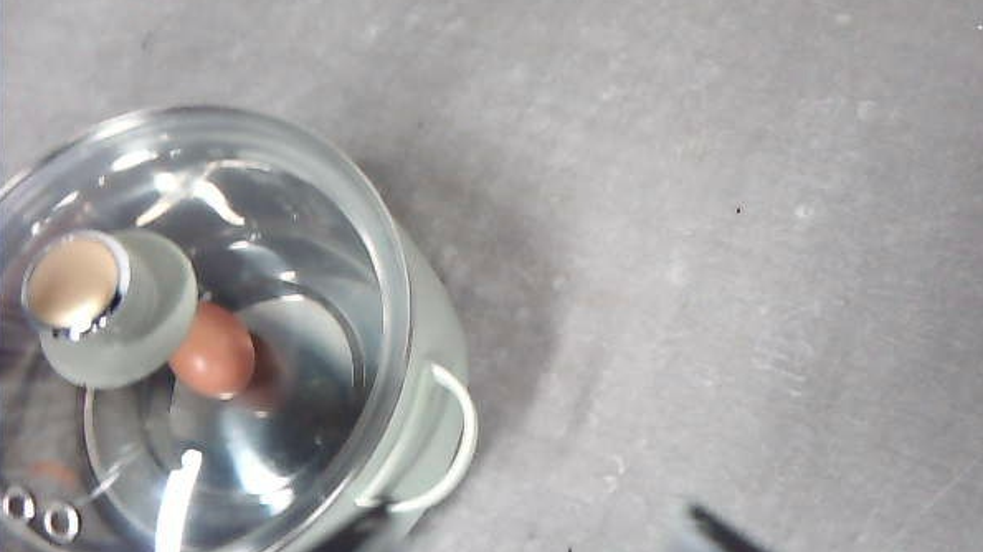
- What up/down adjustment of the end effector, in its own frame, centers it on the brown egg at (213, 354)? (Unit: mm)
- You'd move 59 millimeters down.
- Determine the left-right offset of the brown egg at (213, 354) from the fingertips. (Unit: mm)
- 166 millimeters left, approximately.
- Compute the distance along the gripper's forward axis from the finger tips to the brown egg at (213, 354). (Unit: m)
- 0.247 meters ahead.
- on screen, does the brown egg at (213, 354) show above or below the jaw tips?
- In the photo, the brown egg at (213, 354) is above the jaw tips.
